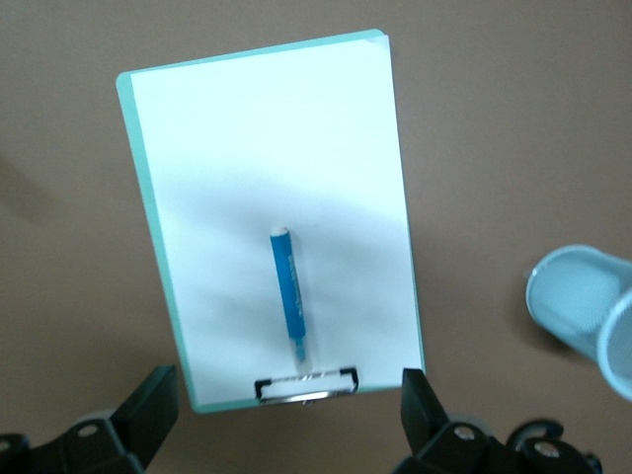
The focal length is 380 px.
depth at the point at (185, 190) ... 326mm
depth to the point at (423, 278) ... 339mm
estimated depth of the point at (495, 341) ... 348mm
distance the point at (255, 97) to the marker at (288, 297) ... 170mm
the marker at (288, 297) depth value ... 330mm
the point at (131, 278) to the point at (550, 384) dist ... 398mm
